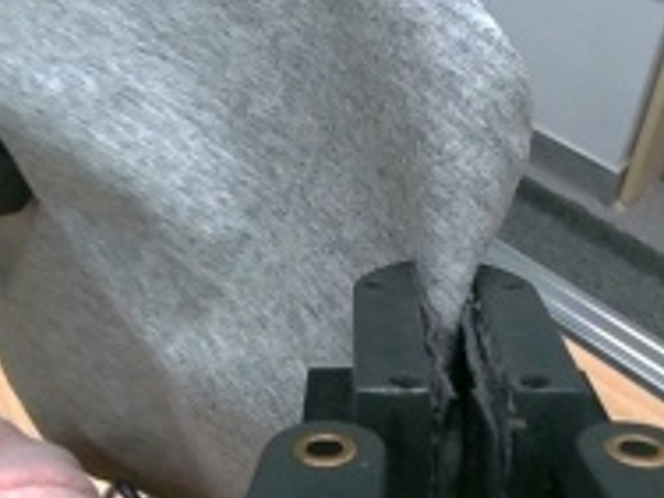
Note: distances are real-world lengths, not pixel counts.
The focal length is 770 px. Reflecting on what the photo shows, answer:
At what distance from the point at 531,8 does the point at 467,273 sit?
144.3 cm

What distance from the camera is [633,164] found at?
142.1cm

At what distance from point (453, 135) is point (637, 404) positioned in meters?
0.359

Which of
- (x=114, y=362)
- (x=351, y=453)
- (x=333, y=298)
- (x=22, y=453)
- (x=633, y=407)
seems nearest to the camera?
(x=351, y=453)

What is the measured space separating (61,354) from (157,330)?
5.3 centimetres

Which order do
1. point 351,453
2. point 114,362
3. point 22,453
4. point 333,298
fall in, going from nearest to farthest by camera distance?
point 351,453 → point 333,298 → point 22,453 → point 114,362

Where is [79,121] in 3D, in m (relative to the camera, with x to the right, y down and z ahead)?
(-0.054, -0.027, 0.171)

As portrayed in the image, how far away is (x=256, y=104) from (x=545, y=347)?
0.309ft

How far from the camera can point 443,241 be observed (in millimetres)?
108

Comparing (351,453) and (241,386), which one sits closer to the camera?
(351,453)

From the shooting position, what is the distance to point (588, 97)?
56.09 inches

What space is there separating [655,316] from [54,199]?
49.08 inches

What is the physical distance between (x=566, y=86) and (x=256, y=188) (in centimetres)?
140.0

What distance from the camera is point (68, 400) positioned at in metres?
0.221

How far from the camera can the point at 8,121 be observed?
178mm

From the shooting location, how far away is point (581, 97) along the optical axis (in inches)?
56.61

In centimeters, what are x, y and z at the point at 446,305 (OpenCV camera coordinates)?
(1.6, 0.8, 10.5)

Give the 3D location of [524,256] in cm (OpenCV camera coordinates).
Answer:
(35.0, 1.3, 137.5)

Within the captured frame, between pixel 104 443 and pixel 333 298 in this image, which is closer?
pixel 333 298

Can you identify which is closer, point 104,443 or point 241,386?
point 241,386

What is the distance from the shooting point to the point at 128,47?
170 mm

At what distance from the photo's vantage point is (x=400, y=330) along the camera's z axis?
0.298 ft

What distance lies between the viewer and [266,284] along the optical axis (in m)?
0.163
